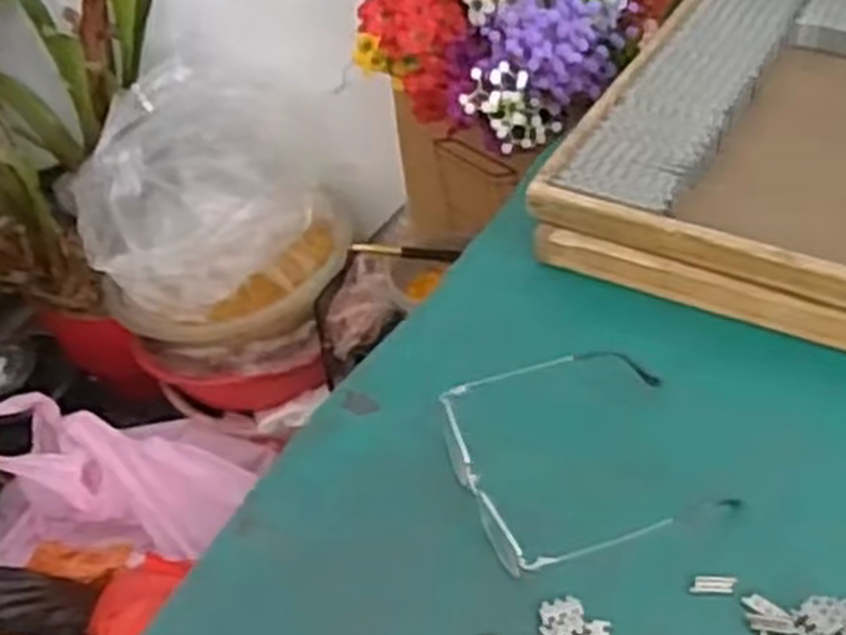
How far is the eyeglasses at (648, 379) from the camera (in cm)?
56.2
